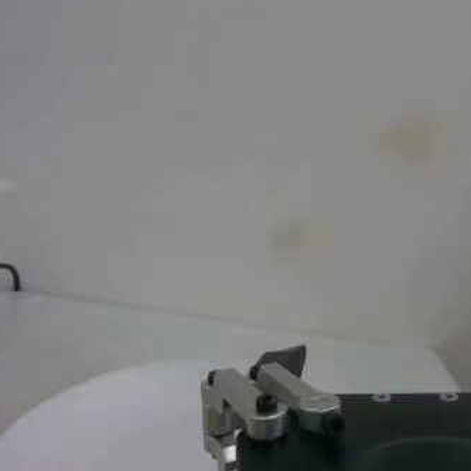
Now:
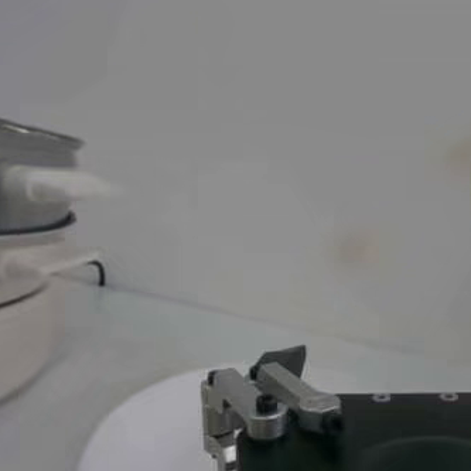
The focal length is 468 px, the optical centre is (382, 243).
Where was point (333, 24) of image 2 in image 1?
[252, 8]
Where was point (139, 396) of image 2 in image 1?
[51, 403]
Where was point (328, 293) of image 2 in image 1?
[264, 284]
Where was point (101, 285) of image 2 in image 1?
[15, 290]
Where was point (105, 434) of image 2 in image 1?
[8, 447]
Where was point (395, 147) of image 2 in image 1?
[323, 134]
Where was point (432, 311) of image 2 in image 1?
[369, 297]
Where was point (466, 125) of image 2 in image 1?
[393, 109]
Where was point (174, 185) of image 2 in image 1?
[92, 181]
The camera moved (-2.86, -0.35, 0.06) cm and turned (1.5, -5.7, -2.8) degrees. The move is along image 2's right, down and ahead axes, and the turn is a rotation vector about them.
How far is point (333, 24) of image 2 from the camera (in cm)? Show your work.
Match in image 1: (252, 8)
Lens distortion: small
With the camera's turn undone = (252, 8) rotated by (-1.5, 5.7, 2.8) degrees = (313, 23)
Shift in x = 313 - 333 = -20 px
Pixels from centre = 313 - 382 = -69 px
Depth = (focal length · move right - pixels from centre · move ahead) / shift = (468 · (-2.86) - (-69) · 0.06) / (-20) = (-1338.48 - (-4.14)) / (-20) = -1334.34 / (-20) = 66.7 cm
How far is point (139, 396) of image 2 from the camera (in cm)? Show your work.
Match in image 1: (51, 403)
Lens distortion: too large to triangulate
Estimated depth ≈ 39.6 cm
